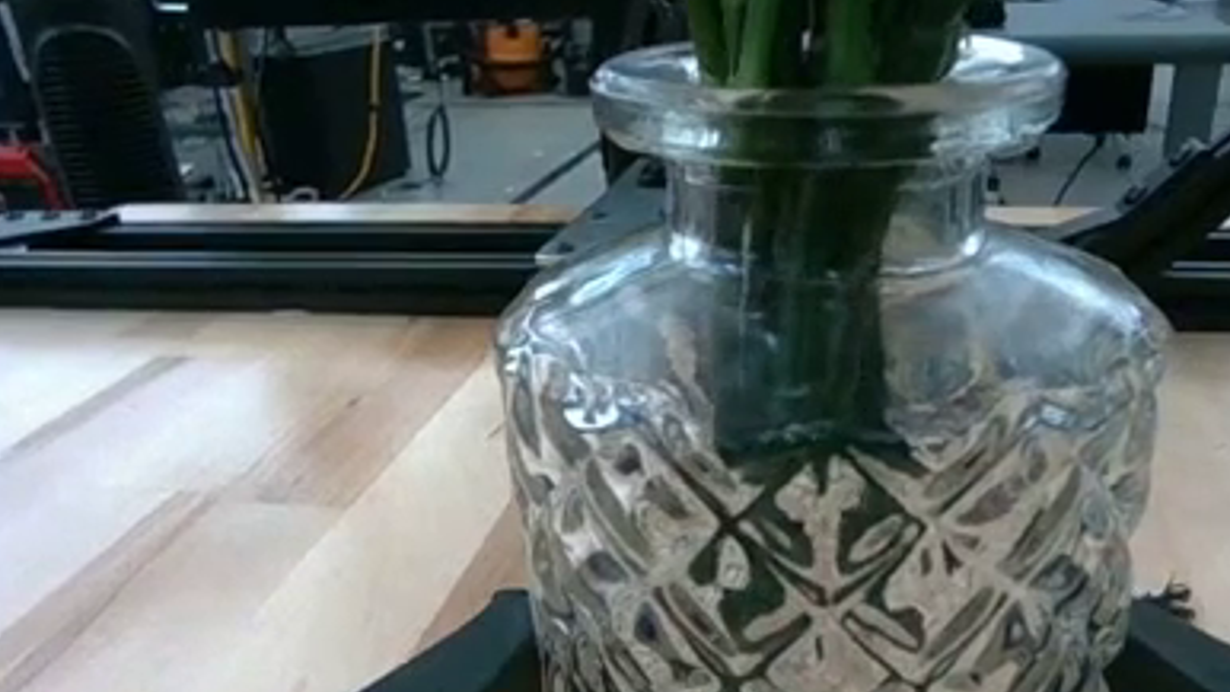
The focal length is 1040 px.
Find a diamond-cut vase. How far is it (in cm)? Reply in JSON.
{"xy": [836, 588], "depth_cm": 7.4}
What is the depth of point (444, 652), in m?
0.090
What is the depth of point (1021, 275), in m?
0.076
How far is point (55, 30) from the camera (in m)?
1.156
